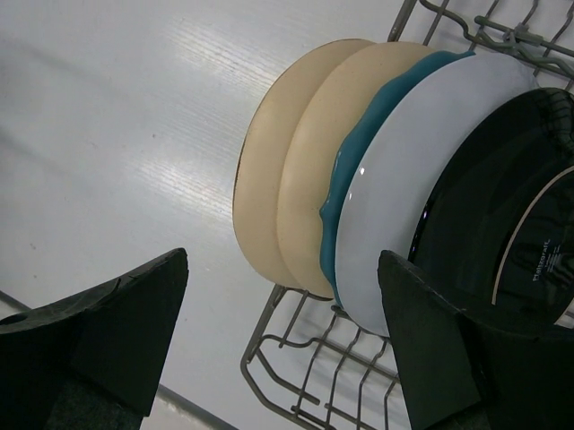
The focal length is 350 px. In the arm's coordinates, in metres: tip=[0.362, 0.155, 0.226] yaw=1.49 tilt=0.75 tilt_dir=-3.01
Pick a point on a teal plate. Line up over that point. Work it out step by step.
Teal plate: at (391, 93)
Spot straight below the gripper: (310, 226)
Offset right in the picture ≈ 0.046 m
Offset up in the picture ≈ 0.078 m
Picture right, in the arm's axes = (cos(yaw), sin(yaw)) = (cos(1.49), sin(1.49)) = (0.081, 0.997)
Picture up, in the arm's axes = (-sin(yaw), cos(yaw)) = (-0.997, 0.081)
Move = offset right · picture right + offset up · picture up = 0.046 · (0.081, 0.997) + 0.078 · (-0.997, 0.081) = (-0.074, 0.052) m
New position = tip + move = (0.362, 0.155) + (-0.074, 0.052) = (0.288, 0.207) m
Length of the move = √((-0.074)² + 0.052²) = 0.090 m
Lined up before the move (within 0.02 m)? 0.090 ≥ 0.02, so no
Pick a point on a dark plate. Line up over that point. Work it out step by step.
Dark plate: at (493, 239)
Spot straight below the gripper: (310, 226)
Offset right in the picture ≈ 0.106 m
Offset up in the picture ≈ -0.004 m
Picture right, in the arm's axes = (cos(yaw), sin(yaw)) = (cos(1.49), sin(1.49)) = (0.081, 0.997)
Picture up, in the arm's axes = (-sin(yaw), cos(yaw)) = (-0.997, 0.081)
Move = offset right · picture right + offset up · picture up = 0.106 · (0.081, 0.997) + (-0.004) · (-0.997, 0.081) = (0.013, 0.105) m
New position = tip + move = (0.362, 0.155) + (0.013, 0.105) = (0.375, 0.260) m
Length of the move = √(0.013² + 0.105²) = 0.106 m
Lined up before the move (within 0.02 m)? 0.106 ≥ 0.02, so no
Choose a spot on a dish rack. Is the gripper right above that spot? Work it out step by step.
Dish rack: at (539, 51)
Spot straight below the gripper: (310, 226)
Offset right in the picture ≈ 0.174 m
Offset up in the picture ≈ 0.132 m
Picture right, in the arm's axes = (cos(yaw), sin(yaw)) = (cos(1.49), sin(1.49)) = (0.081, 0.997)
Picture up, in the arm's axes = (-sin(yaw), cos(yaw)) = (-0.997, 0.081)
Move = offset right · picture right + offset up · picture up = 0.174 · (0.081, 0.997) + 0.132 · (-0.997, 0.081) = (-0.118, 0.184) m
New position = tip + move = (0.362, 0.155) + (-0.118, 0.184) = (0.244, 0.339) m
Length of the move = √((-0.118)² + 0.184²) = 0.219 m
Lined up (within 0.02 m)? 0.219 ≥ 0.02, so no
